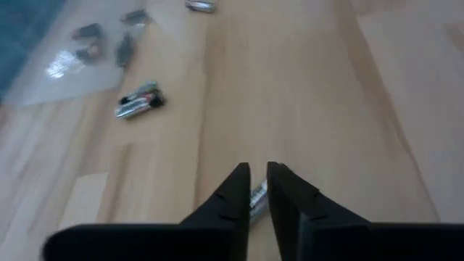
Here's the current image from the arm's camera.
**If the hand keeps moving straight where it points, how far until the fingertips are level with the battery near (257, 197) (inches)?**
1.0 inches or so.

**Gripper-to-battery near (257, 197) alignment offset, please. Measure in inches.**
Jog 0.2 inches to the right and 1.3 inches down.

